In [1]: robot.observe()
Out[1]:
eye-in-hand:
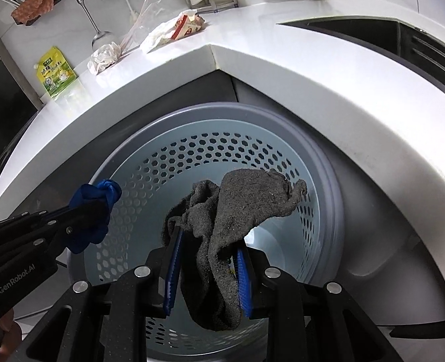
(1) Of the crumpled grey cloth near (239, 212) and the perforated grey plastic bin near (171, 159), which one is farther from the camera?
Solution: the perforated grey plastic bin
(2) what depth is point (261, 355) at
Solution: 0.084 m
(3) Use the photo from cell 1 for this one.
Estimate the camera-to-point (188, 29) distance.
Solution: 0.251 m
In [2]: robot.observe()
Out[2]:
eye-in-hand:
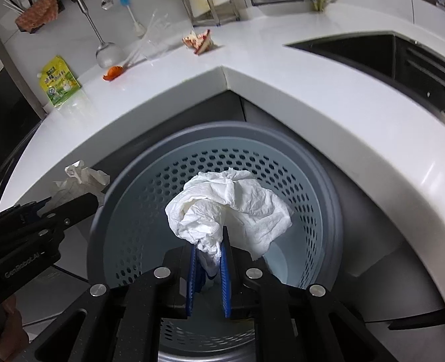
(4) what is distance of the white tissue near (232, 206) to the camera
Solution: 0.122 m
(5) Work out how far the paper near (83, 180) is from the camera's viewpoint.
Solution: 0.144 m
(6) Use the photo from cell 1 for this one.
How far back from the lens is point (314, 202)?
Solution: 0.149 m
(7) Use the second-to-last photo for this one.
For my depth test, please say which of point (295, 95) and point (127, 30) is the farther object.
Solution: point (127, 30)
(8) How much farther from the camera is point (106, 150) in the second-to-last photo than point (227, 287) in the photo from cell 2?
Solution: 0.165 m
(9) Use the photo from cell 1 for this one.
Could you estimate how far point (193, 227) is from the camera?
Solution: 0.113 m
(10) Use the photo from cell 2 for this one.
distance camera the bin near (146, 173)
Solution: 0.267 m
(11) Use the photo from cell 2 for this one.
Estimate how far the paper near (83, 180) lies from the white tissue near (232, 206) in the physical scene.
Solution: 0.127 m
